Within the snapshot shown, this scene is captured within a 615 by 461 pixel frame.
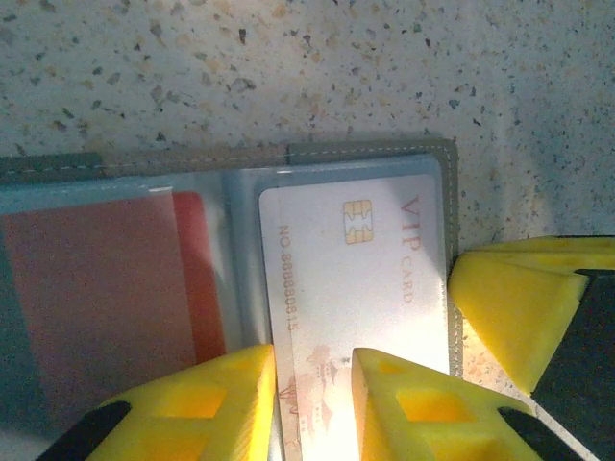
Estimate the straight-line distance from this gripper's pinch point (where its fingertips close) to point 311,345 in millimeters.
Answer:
13

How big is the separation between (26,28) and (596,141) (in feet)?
0.650

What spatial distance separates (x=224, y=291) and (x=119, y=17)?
0.067 meters

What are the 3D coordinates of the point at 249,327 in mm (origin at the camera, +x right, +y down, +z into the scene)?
(-15, 26, 99)

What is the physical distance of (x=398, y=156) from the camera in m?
0.115

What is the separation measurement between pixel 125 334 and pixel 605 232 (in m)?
0.195

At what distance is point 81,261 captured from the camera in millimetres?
81

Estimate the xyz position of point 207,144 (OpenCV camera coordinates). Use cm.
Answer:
(-2.5, -2.1, 9.1)

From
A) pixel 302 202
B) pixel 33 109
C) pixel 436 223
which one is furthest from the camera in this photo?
pixel 436 223

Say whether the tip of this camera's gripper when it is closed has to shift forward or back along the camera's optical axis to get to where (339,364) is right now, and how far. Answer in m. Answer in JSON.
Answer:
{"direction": "forward", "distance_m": 0.017}

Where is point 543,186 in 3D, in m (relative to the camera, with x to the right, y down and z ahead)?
(0.093, -0.017, 0.146)

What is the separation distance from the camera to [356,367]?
86 millimetres

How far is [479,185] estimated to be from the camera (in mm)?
131

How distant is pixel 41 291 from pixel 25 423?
29 millimetres

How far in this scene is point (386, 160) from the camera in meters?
0.112

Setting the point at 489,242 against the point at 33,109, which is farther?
the point at 489,242

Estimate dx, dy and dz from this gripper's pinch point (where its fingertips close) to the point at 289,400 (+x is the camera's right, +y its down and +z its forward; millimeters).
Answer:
(-6, 13, 12)

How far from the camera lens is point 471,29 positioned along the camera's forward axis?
124mm

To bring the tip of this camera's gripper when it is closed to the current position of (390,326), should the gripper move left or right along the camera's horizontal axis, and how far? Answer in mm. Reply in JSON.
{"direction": "right", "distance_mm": 25}

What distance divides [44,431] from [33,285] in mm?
33

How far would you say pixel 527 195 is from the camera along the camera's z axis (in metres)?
0.142

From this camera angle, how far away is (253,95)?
9.5cm

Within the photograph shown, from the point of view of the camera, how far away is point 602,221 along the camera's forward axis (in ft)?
0.540

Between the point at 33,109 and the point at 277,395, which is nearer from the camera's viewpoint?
the point at 33,109

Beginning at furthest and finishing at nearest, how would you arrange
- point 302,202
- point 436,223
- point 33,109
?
point 436,223
point 302,202
point 33,109

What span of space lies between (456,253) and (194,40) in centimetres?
10.3
